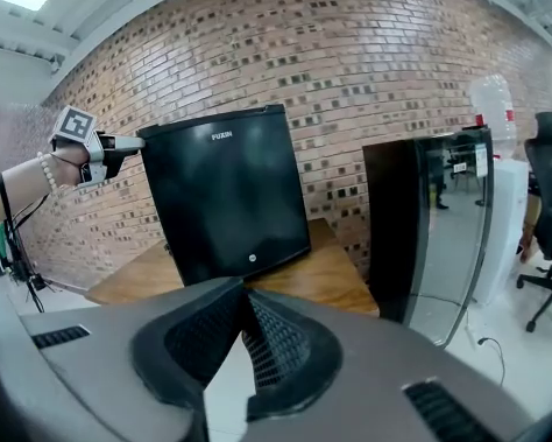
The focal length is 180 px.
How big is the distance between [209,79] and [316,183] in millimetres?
868

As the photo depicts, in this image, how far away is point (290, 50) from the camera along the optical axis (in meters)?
0.713

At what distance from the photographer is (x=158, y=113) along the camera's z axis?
81.2 cm

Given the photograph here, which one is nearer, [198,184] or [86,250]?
[198,184]

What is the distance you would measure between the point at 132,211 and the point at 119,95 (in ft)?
2.911

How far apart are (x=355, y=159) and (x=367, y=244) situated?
21.04 inches

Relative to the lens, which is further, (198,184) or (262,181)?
(262,181)

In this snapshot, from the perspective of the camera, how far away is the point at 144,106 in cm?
78.7

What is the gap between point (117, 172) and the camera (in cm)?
30.0

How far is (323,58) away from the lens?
2.402ft

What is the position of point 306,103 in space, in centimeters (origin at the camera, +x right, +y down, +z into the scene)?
(18.7, -62.2, 82.3)

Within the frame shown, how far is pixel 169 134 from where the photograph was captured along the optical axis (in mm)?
337

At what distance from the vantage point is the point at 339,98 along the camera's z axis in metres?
0.814

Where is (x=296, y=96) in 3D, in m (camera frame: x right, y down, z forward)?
(0.132, -0.661, 0.810)

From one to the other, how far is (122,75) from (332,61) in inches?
56.14

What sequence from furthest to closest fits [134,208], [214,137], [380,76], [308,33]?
[134,208] > [380,76] > [308,33] > [214,137]

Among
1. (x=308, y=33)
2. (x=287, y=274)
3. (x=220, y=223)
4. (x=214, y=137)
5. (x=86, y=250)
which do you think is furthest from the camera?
(x=86, y=250)

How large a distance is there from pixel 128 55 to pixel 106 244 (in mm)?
1598

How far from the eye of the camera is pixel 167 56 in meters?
0.676

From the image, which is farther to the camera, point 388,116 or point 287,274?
point 388,116

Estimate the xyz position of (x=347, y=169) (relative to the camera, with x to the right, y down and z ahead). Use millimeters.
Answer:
(410, -276, 948)

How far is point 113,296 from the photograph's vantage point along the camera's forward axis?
0.468 metres

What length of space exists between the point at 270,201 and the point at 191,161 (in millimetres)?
238
